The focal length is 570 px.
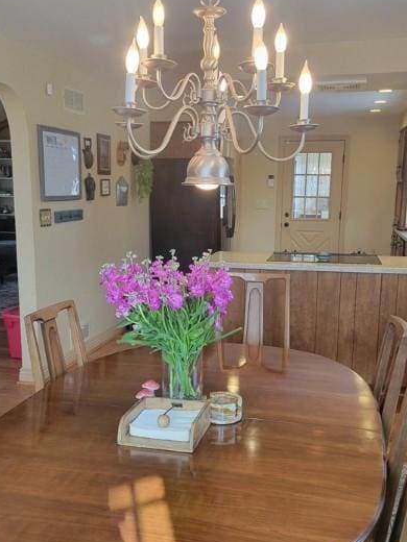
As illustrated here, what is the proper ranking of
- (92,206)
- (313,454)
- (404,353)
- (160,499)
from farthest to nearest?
(92,206) → (404,353) → (313,454) → (160,499)

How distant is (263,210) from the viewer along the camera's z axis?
8.32 meters

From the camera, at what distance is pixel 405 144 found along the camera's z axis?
7339mm

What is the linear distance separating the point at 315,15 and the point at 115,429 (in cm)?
269

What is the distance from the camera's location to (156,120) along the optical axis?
20.9ft

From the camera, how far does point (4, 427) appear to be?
1647mm

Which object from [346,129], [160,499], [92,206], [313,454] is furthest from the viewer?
[346,129]

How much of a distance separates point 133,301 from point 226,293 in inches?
10.8

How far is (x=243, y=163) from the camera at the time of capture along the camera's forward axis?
8.24 meters

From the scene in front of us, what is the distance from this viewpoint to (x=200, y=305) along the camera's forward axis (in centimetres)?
166

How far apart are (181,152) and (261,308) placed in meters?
3.89

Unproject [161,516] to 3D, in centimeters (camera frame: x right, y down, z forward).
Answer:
(-9, 52, 117)

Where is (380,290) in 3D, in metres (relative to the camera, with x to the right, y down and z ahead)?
(1.18, 0.13, 3.87)

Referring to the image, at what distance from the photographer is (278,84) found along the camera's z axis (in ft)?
6.67

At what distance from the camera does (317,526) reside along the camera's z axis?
115cm

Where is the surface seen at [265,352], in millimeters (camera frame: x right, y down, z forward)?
(275, 365, 2536)

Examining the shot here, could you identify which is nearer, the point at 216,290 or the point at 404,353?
the point at 216,290

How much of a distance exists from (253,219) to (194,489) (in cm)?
723

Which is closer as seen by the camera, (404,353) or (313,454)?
(313,454)

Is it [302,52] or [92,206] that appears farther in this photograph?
[92,206]

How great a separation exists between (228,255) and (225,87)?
7.35 feet

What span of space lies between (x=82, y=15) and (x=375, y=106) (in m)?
4.69

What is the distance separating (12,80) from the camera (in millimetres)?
3893
